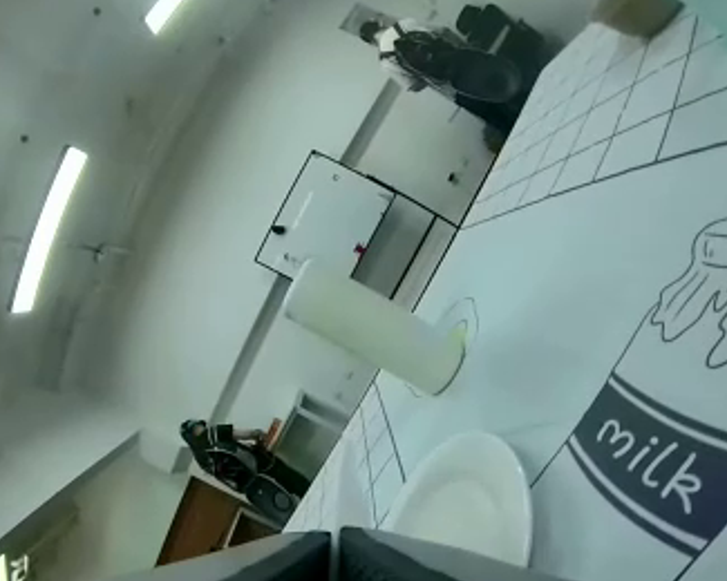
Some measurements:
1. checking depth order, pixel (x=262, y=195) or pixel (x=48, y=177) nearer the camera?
pixel (x=48, y=177)
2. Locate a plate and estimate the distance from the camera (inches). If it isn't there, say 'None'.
(x=477, y=494), 6.7 in
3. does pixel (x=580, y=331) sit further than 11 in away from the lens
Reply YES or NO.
NO.
